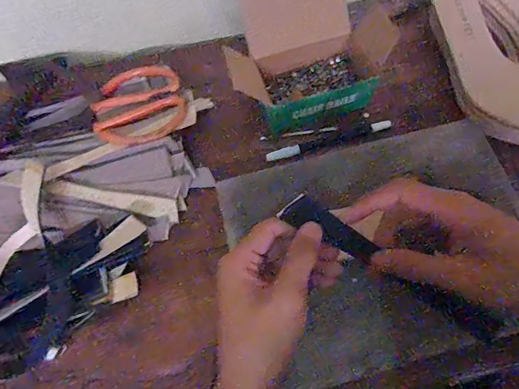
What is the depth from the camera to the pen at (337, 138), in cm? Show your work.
Opposite edges: (266, 158), (391, 121)
True size across the line of sight ≈ 14.7 cm
Size in pixels = √((391 - 266)² + (158 - 121)²) = 130 px
Focal length ≈ 380 px
Depth = focal length · true size / size in pixels = 380 · 14.7 / 130 = 43.0 cm
